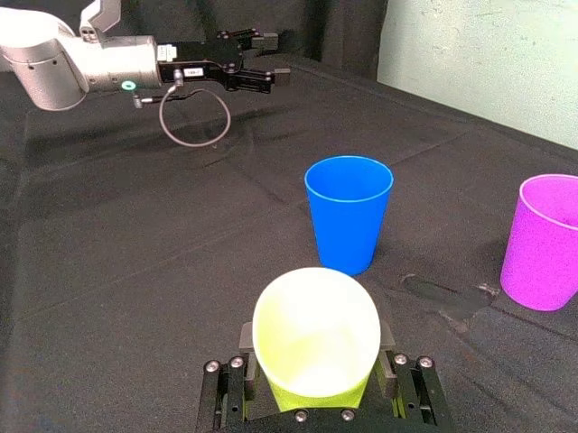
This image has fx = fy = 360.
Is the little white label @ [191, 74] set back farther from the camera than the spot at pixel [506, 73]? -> No.
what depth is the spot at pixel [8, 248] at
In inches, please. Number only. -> 13.8
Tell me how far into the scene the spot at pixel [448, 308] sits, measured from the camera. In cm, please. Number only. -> 26.1
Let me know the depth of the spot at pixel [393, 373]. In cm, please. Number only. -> 15.0
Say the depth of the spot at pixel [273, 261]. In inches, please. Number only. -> 12.3
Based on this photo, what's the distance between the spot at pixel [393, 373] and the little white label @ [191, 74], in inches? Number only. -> 15.2
